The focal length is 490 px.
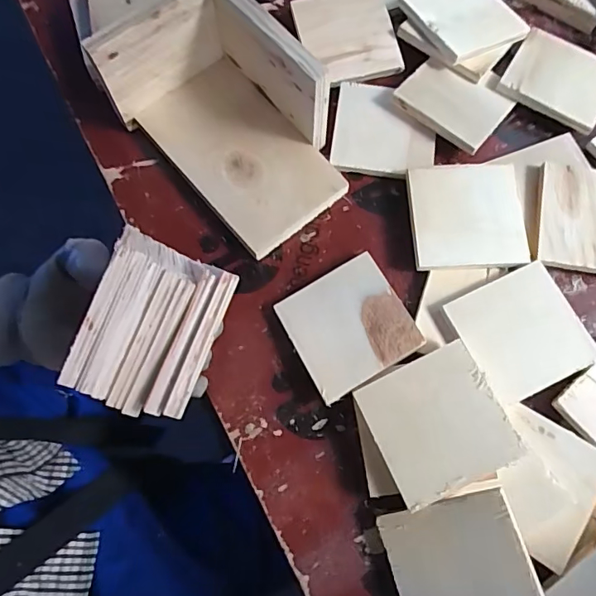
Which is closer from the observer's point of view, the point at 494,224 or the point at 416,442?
the point at 416,442

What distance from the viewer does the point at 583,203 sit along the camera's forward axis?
16.14 inches

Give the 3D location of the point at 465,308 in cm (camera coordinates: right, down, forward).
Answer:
(13.2, 0.8, 38.8)

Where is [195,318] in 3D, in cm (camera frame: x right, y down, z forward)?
(-5.9, 1.2, 28.4)

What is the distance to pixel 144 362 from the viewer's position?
29.2cm

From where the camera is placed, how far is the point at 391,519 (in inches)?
13.71

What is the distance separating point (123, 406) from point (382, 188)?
0.282m

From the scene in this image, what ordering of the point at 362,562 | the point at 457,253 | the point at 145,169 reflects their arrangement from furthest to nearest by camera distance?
the point at 145,169, the point at 457,253, the point at 362,562

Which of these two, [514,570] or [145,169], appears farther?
[145,169]

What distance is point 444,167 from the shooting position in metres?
0.420

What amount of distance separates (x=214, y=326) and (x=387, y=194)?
8.82 inches

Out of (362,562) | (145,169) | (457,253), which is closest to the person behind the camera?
(362,562)

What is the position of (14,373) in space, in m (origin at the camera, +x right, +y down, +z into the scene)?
(-0.268, 0.072, 0.467)

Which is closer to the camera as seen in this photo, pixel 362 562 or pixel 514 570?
pixel 514 570

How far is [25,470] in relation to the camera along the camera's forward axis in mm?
438

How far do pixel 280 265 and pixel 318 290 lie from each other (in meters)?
0.043

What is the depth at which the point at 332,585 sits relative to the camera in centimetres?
35.3

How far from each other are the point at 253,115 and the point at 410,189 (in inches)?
6.11

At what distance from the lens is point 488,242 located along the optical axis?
401 mm

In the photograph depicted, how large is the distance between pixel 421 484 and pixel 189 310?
196 mm

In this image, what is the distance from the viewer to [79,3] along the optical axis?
44.8 cm

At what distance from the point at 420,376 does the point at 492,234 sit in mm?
134

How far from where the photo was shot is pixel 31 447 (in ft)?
1.481
